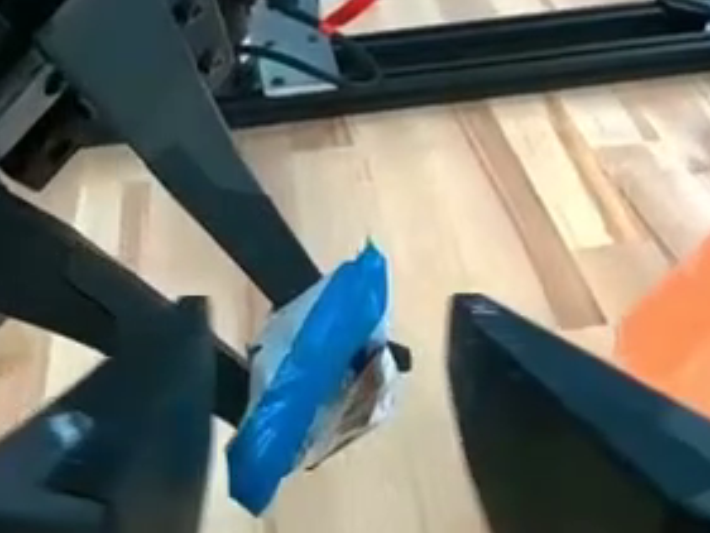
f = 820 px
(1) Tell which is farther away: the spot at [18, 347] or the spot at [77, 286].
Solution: the spot at [18, 347]
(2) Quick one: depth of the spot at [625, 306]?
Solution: 40.4 centimetres
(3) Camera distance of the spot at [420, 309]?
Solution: 40.5 centimetres
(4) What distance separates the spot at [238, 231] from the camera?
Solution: 12.7 centimetres
